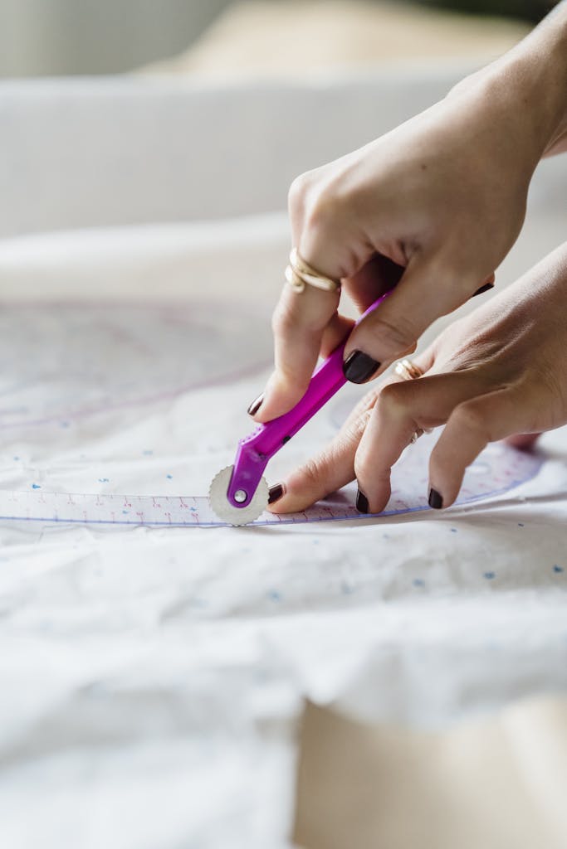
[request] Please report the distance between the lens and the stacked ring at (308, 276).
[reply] Roughly 491 mm from the viewpoint.
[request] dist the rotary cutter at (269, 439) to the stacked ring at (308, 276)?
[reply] Around 81 mm, point to point.
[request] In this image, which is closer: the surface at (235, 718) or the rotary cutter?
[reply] That would be the surface at (235, 718).
